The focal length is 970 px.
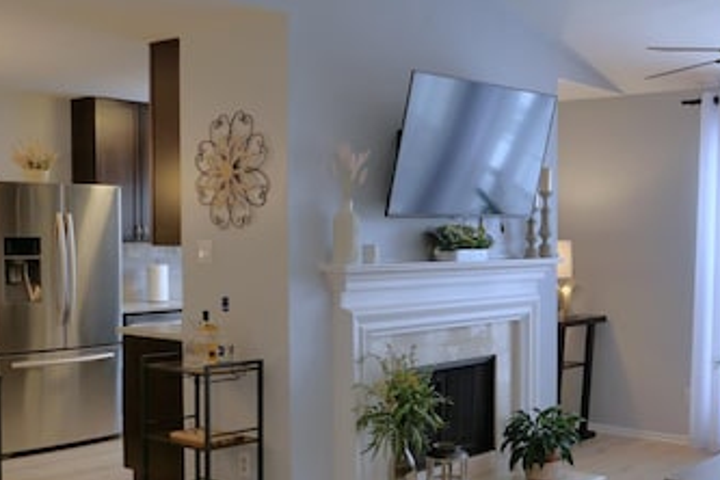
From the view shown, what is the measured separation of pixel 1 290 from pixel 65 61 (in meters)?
1.53

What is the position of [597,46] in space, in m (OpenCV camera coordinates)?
(1.52, -1.23, 6.15)

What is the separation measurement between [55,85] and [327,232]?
314 centimetres

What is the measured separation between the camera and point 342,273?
4.69 metres

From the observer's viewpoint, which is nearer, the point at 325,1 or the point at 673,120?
the point at 325,1

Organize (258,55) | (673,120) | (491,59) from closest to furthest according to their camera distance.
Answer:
(258,55), (491,59), (673,120)

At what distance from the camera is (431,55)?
210 inches

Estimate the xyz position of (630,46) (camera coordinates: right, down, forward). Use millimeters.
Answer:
(1704, -1218, 6063)

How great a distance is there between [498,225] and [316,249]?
5.27 ft

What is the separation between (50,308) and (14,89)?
5.57ft

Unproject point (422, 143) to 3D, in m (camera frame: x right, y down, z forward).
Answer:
(0.33, -0.49, 5.02)

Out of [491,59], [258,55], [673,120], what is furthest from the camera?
[673,120]

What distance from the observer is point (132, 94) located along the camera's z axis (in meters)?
7.36

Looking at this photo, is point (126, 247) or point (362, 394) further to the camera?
point (126, 247)

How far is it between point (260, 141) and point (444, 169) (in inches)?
41.2

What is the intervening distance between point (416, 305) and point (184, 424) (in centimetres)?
137

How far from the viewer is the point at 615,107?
23.2 feet

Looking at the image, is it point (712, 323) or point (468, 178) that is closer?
point (468, 178)

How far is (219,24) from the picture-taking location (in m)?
4.86

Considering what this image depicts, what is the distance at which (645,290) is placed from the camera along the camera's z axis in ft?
22.7

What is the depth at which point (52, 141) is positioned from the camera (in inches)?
296

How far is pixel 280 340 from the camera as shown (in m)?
4.65

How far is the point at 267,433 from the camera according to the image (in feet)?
15.5
